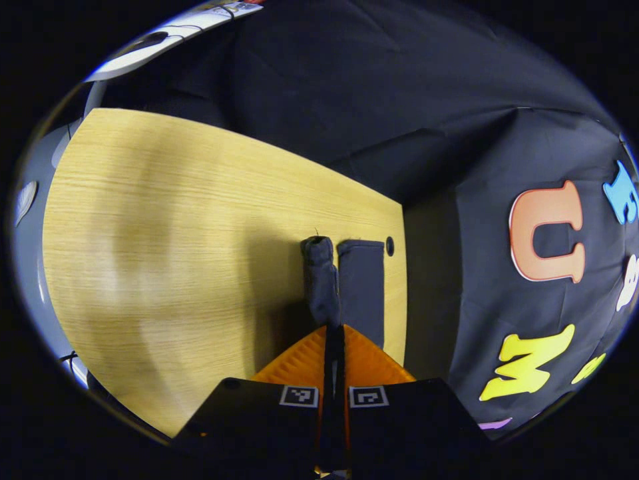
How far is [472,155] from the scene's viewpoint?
405 mm

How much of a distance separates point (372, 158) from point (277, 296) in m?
0.578

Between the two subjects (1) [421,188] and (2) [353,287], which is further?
(1) [421,188]

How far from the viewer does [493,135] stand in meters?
0.340

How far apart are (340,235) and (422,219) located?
34.5cm

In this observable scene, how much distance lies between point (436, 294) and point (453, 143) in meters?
0.496

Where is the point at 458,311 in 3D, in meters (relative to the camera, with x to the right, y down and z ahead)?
(0.382, 0.229, 0.463)

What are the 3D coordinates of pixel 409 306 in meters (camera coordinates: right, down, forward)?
(0.287, 0.244, 0.603)

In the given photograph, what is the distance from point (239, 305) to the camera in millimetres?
202

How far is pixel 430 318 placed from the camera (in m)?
0.537

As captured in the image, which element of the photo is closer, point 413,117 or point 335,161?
point 413,117

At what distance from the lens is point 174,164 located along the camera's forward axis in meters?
0.155

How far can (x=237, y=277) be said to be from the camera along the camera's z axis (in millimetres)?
206

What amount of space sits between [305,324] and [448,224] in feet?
1.551

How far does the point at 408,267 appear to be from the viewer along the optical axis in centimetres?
61.2

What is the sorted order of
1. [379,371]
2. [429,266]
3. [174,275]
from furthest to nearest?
[429,266], [174,275], [379,371]

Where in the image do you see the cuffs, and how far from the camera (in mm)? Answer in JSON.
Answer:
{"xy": [321, 277], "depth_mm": 158}

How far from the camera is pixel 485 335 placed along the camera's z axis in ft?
1.314
